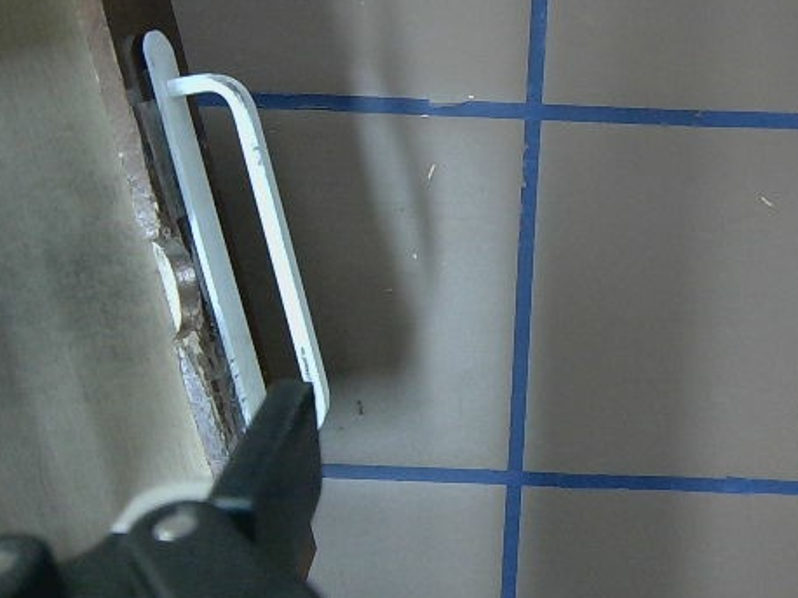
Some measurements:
To aim directly at the white bar handle at x=173, y=89, the end effector must shift, in its own camera frame, up.
Centering the tool tip on the white bar handle at x=173, y=89 calls for a sideways translation of 0.150 m left.
Depth-wise, along the approach, the white bar handle at x=173, y=89 lies in front of the fingers by 0.182 m.
